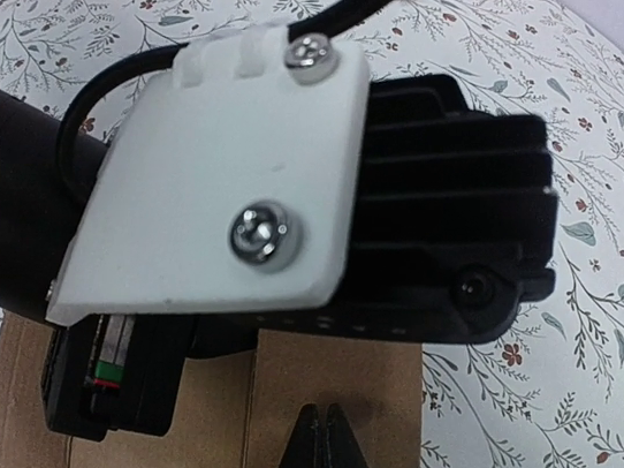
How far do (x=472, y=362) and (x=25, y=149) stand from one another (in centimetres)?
22.2

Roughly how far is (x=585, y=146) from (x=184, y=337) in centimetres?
34.6

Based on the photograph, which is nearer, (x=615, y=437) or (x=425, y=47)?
(x=615, y=437)

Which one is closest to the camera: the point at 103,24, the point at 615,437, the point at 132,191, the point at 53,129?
the point at 132,191

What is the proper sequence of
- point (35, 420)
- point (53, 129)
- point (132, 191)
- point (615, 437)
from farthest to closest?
point (615, 437) → point (35, 420) → point (53, 129) → point (132, 191)

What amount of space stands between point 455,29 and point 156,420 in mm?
392

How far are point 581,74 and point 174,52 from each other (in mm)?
436

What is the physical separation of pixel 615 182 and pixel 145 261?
0.360 metres

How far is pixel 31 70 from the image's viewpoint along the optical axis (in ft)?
0.906

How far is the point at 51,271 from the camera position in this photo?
7.7 cm

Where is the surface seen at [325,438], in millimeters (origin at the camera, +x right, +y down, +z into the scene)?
(3, 44, 77)

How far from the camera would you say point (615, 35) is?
0.370m

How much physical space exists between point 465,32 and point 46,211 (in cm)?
38.5

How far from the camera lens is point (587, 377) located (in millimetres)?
197

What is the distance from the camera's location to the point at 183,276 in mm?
45

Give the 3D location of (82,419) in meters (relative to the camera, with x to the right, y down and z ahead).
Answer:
(-0.051, 0.042, 0.071)

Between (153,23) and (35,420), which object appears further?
(153,23)

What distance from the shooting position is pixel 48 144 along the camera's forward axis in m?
0.078

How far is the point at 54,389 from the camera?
0.072 meters

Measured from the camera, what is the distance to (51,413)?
0.070 metres

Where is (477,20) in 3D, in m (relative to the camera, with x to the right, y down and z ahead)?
(0.174, -0.223, 0.345)

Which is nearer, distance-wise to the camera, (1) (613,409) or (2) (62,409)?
(2) (62,409)

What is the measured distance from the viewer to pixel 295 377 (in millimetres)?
102
